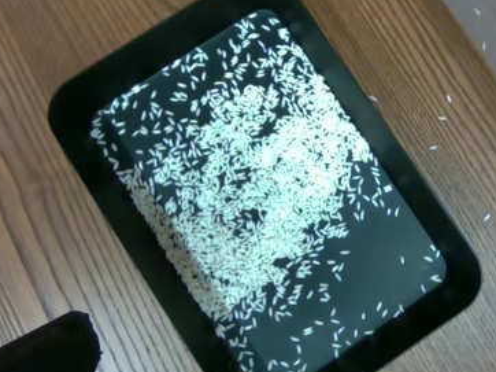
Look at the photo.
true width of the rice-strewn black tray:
19.9cm
